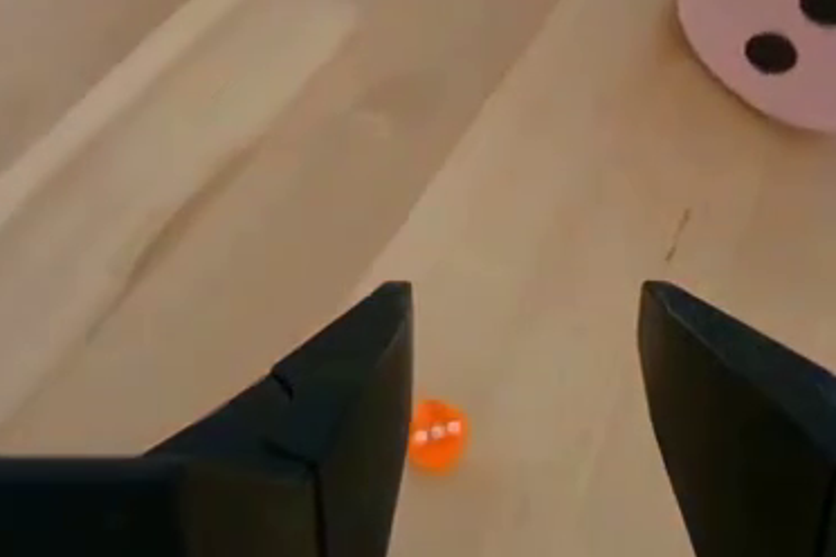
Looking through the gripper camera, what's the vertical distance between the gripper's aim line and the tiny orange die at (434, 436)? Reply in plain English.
In gripper coordinates, the vertical delta from the gripper's pointing axis to the tiny orange die at (434, 436) is 65 mm down.
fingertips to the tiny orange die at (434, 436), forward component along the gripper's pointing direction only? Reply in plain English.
For the fingertips to be even with the tiny orange die at (434, 436), the arm must advance 53 mm.
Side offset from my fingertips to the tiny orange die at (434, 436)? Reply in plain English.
The left-right offset of the tiny orange die at (434, 436) with respect to the end effector is 15 mm left.
